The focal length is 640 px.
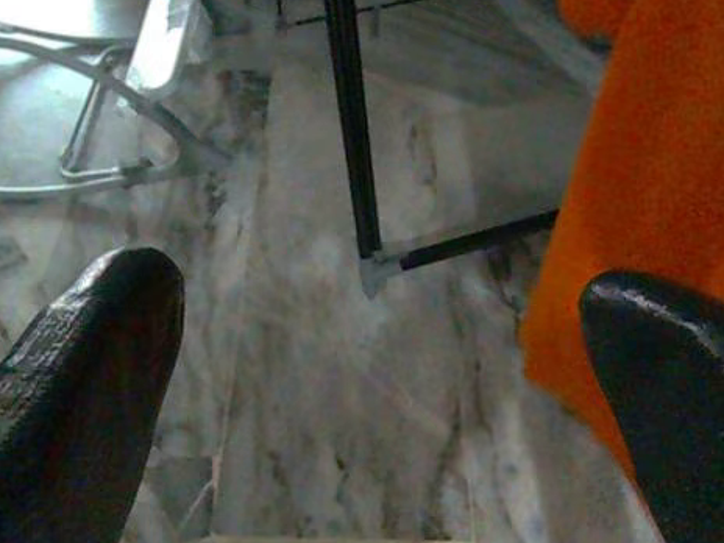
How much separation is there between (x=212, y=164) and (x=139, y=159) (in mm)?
127

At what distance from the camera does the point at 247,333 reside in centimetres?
88.7

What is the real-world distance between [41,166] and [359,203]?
0.582 metres

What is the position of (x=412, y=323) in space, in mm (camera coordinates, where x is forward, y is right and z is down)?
(909, 72, 74)

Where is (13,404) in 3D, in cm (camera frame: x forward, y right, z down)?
(6.1, -3.4, 1.3)

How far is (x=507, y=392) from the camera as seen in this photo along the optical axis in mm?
860

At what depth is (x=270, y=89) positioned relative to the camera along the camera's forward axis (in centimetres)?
117.6

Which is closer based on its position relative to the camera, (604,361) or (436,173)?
(604,361)

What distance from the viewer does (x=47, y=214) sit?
3.222 feet

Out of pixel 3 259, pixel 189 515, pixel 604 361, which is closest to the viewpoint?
pixel 604 361

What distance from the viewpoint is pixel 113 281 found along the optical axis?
3.21 inches

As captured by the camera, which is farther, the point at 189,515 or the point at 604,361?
the point at 189,515

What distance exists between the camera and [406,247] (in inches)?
38.16

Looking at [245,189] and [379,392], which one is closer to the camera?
[379,392]

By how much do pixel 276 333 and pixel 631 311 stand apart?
2.685ft

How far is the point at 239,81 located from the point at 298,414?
671 mm

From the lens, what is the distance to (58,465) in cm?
6.1

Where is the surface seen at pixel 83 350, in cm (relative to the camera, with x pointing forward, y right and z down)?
(6.9, -3.1, 0.9)

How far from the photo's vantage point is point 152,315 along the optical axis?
0.087 m

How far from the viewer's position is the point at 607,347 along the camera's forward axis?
9.7 cm

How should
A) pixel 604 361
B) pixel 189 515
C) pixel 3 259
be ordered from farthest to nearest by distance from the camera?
1. pixel 3 259
2. pixel 189 515
3. pixel 604 361

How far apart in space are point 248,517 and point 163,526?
100mm

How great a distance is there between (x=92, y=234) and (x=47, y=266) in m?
0.080
